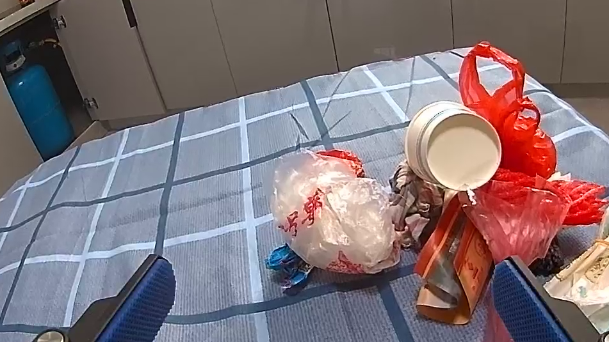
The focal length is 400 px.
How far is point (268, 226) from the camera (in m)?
0.383
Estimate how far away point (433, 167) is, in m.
0.253
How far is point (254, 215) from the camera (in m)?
0.399
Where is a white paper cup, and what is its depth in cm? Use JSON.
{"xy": [453, 146], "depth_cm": 25.1}
